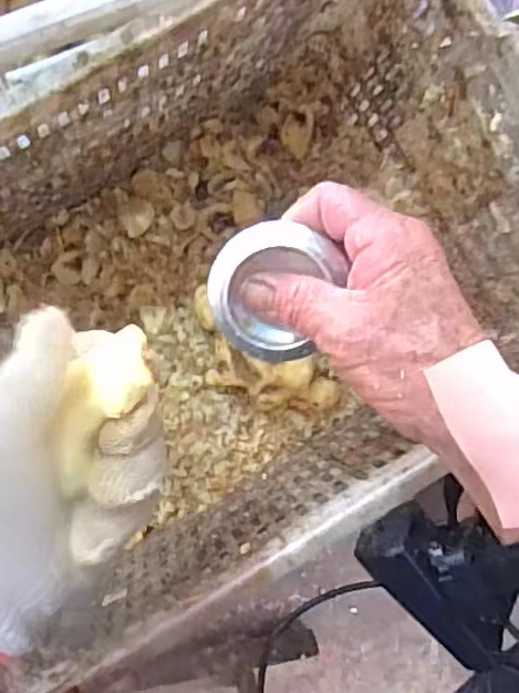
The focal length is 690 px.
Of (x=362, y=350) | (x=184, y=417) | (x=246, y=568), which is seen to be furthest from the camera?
(x=184, y=417)

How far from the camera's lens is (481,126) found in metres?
0.548

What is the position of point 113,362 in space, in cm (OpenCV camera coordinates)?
(-6.1, 0.7, 28.1)

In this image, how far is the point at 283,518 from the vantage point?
0.491 meters

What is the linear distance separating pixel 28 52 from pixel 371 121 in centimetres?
33.7

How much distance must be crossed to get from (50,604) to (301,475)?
0.316 metres

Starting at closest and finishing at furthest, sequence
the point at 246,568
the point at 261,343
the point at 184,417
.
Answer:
the point at 261,343
the point at 246,568
the point at 184,417

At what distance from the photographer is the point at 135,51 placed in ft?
1.456

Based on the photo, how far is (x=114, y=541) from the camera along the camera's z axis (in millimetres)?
279

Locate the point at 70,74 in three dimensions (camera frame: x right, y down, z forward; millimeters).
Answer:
(-120, -170, 430)

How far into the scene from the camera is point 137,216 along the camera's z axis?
65.9 cm

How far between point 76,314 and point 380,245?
41.5cm

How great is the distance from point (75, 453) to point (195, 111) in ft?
1.418

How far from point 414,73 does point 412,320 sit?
35.9 centimetres

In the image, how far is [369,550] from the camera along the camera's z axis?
30.0 centimetres

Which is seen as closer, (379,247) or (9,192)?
(379,247)

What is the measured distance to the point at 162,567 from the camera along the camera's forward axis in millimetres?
543

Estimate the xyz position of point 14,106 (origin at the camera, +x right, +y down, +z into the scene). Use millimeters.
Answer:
(-154, -150, 424)

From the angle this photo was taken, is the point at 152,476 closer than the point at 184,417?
Yes

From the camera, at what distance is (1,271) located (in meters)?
0.641

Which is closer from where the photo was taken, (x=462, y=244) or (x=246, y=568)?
(x=246, y=568)

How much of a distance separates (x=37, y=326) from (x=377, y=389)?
136mm

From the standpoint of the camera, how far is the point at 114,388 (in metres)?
0.278
